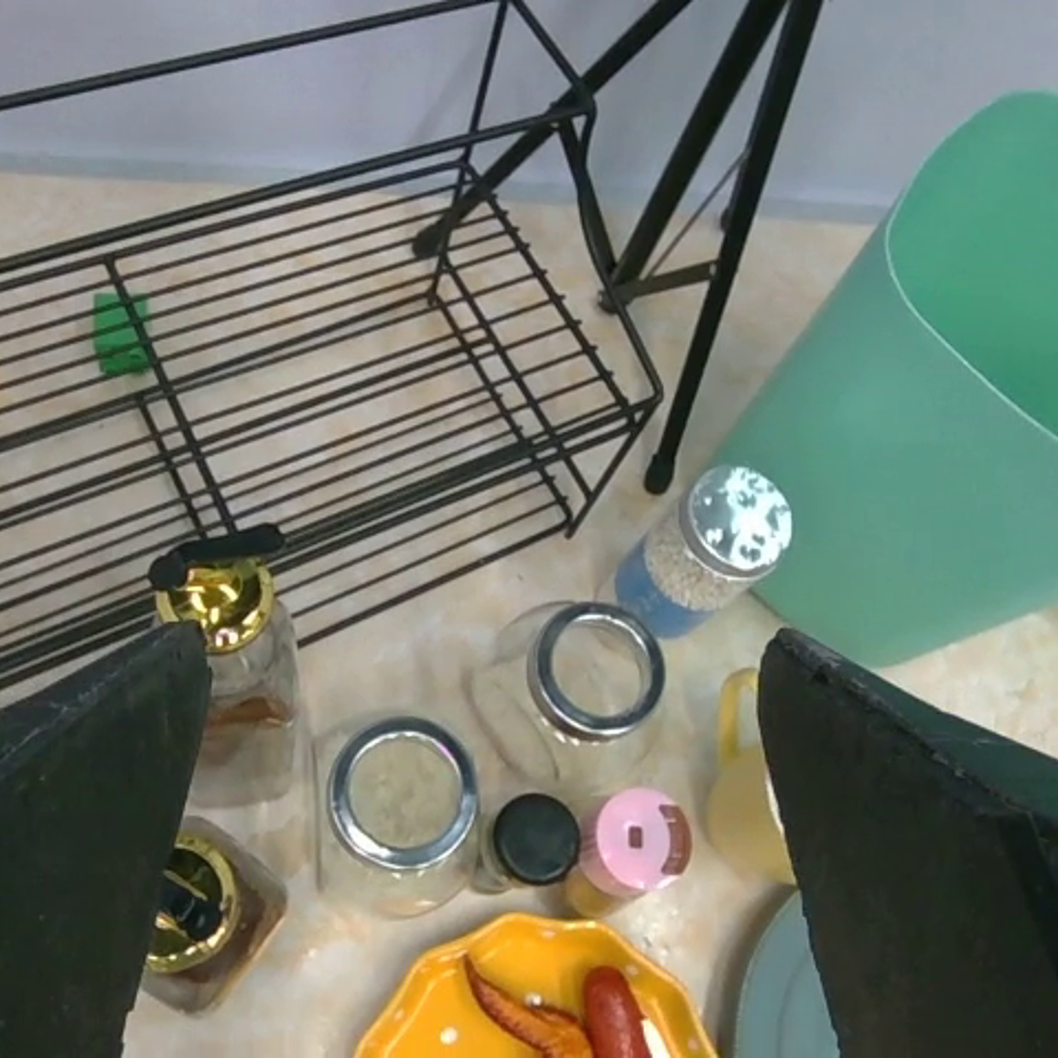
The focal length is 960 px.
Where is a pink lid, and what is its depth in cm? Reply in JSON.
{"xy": [635, 836], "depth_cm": 43.9}
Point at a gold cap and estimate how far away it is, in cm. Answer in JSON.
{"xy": [228, 596], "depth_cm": 28.2}
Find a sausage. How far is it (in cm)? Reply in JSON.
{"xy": [611, 1008], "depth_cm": 47.2}
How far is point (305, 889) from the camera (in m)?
0.503
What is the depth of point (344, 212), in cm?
69.4
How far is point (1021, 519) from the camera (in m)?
0.428
